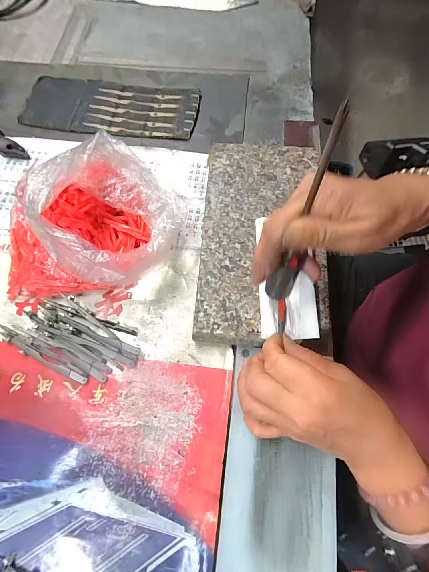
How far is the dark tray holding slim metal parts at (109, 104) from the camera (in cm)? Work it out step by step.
Edge pixels: (25, 102), (198, 115)
Real size ≈ 24.8 cm
Size in the image = sqrt((198 - 25)^2 + (115 - 102)^2) = 173 px
Focal length ≈ 300 px
Depth = focal length * real size / size in the image = 300 * 24.8 / 173 = 43.0 cm
